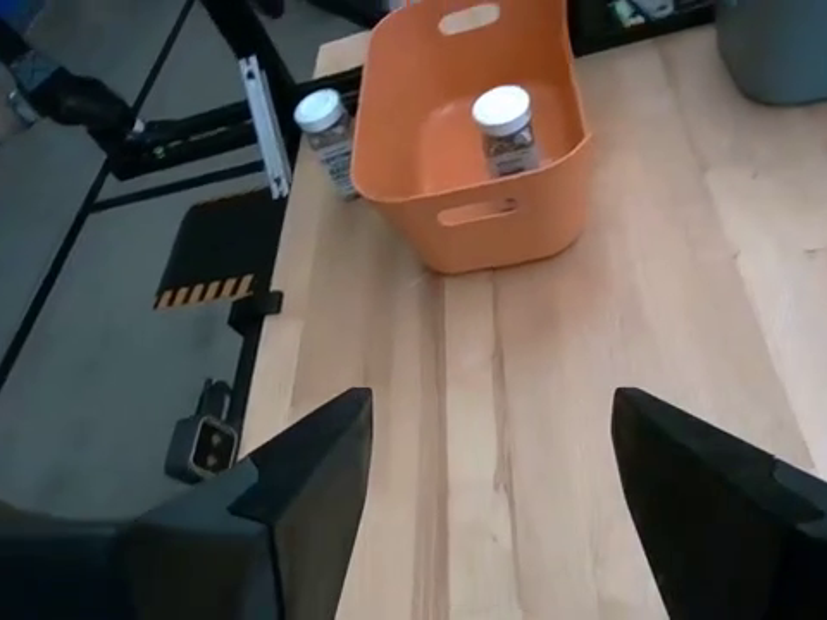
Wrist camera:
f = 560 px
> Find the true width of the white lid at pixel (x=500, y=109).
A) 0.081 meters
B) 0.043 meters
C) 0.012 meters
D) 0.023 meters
B)
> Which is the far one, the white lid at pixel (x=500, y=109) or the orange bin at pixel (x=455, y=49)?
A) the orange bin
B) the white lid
A)
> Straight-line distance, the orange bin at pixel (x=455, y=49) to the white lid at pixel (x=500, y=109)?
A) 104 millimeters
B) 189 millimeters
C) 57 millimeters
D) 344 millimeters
B)
